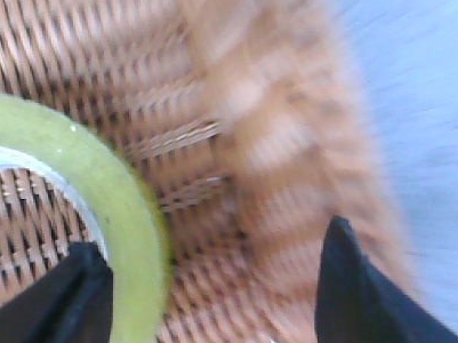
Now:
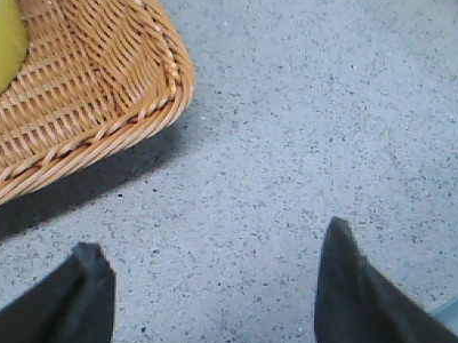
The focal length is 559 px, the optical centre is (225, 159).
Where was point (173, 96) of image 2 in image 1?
out of view
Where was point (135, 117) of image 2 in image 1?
out of view
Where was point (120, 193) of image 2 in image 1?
out of view
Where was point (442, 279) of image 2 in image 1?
out of view
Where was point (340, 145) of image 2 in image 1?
out of view
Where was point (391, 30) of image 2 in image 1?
out of view
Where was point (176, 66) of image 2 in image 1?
out of view
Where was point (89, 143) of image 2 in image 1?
out of view
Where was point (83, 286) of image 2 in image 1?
on the gripper
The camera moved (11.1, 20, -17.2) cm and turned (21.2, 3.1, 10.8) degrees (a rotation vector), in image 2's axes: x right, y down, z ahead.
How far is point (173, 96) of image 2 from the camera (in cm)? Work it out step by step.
In image 1: out of view, so can't triangulate
Depth ≈ 27.9 cm
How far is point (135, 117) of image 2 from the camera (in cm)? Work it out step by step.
In image 1: out of view, so can't triangulate
Depth ≈ 27.5 cm
